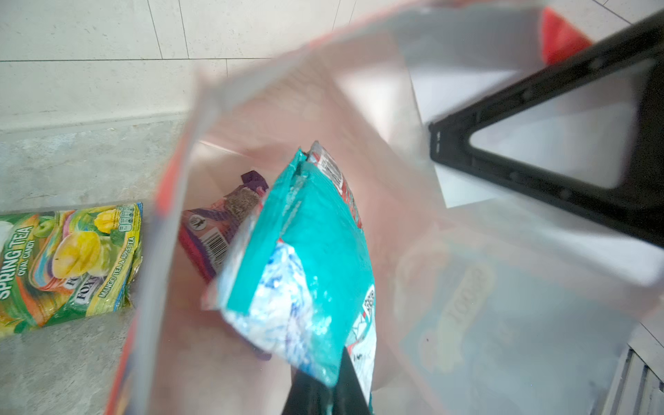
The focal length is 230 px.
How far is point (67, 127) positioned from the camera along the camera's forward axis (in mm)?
317

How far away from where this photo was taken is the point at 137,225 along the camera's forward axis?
262mm

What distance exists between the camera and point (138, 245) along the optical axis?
0.26m

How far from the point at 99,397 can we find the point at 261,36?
0.49 meters

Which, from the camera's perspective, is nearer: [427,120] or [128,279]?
[427,120]

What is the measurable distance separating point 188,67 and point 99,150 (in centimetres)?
18.1

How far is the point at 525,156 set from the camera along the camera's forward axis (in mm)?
86

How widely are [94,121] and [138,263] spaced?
0.24 metres

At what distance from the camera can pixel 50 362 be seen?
21.1cm

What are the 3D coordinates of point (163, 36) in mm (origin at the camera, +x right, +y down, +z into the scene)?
(-233, -250, 340)

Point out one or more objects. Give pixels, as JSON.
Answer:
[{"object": "teal snack packet", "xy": [312, 251]}, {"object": "purple packet", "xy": [222, 222]}]

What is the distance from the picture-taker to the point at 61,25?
0.944ft

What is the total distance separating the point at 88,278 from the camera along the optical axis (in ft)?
0.72

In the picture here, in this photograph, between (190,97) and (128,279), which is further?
(190,97)

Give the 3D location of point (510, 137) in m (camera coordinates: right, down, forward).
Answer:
(0.070, -0.028, 0.087)

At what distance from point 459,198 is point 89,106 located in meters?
0.50

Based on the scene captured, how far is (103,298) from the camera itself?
0.712 ft

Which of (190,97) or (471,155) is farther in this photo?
(190,97)
